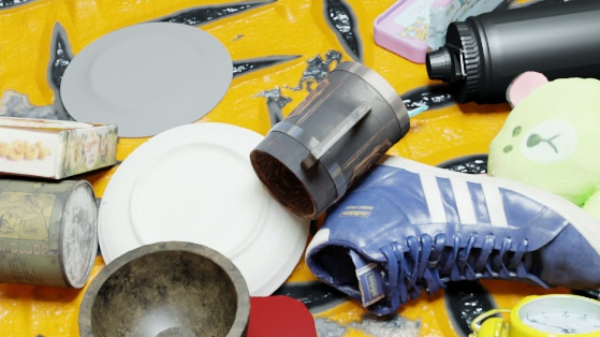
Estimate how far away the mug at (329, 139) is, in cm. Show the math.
Opposite edges: (272, 195), (388, 83)
Actual size ≈ 12.7 cm
Apparent size = √((388 - 272)² + (195 - 83)²) = 161 px
Focal length ≈ 980 px
Distance from the camera = focal length × actual size / apparent size = 980 × 12.7 / 161 = 77.3 cm
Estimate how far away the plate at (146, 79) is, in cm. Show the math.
Opposite edges: (64, 107), (229, 52)
Actual size ≈ 17.9 cm
Apparent size = √((229 - 64)² + (107 - 52)²) = 174 px
Distance from the camera = focal length × actual size / apparent size = 980 × 17.9 / 174 = 100.8 cm
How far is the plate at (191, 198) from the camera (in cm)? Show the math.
Opposite edges: (98, 223), (309, 223)
Actual size ≈ 17.7 cm
Apparent size = 309 - 98 = 211 px
Distance from the camera = focal length × actual size / apparent size = 980 × 17.7 / 211 = 82.2 cm
